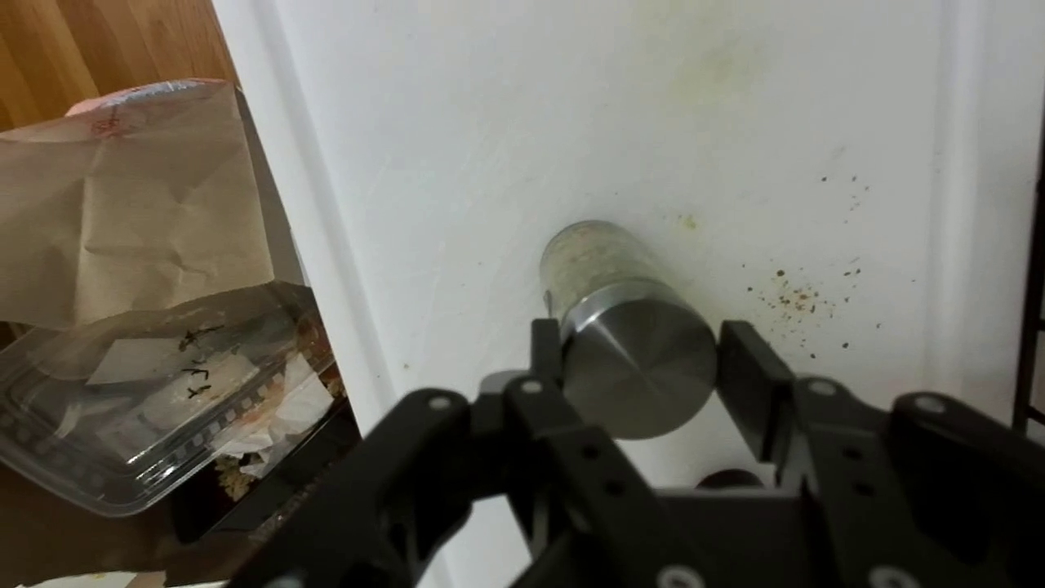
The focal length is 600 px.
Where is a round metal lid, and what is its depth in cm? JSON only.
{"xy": [640, 352], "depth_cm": 16.1}
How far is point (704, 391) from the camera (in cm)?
16.4
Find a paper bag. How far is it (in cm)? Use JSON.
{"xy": [132, 223], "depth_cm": 40.0}
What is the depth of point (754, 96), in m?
0.23
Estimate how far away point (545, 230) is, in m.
0.24
